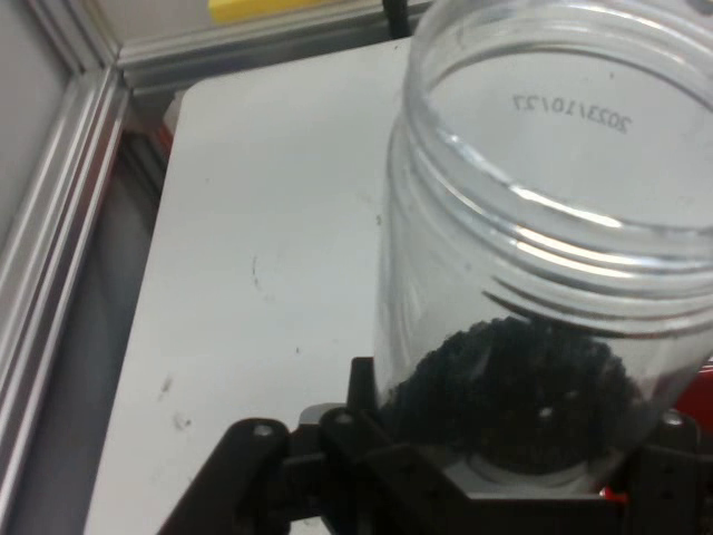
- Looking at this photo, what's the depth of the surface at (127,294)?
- 0.957 metres
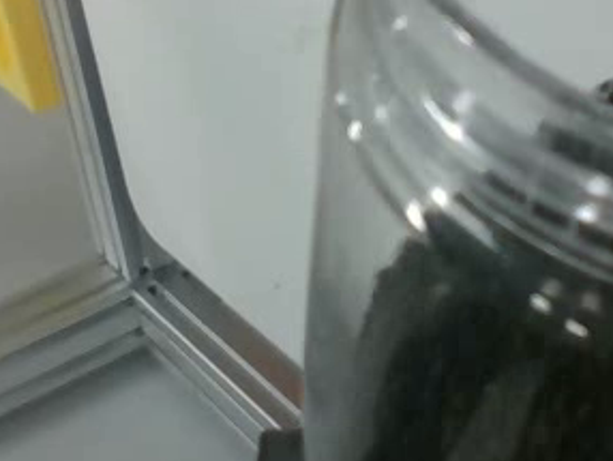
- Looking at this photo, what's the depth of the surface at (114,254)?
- 0.973 metres
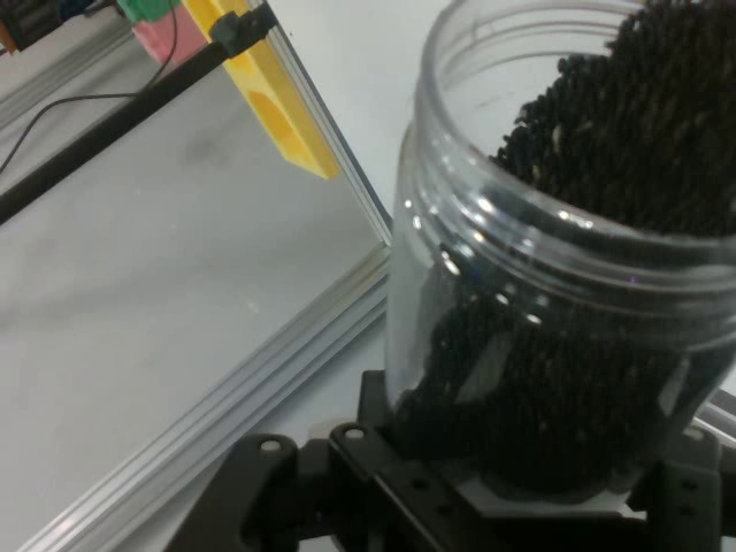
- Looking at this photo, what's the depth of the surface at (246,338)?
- 1.120 metres
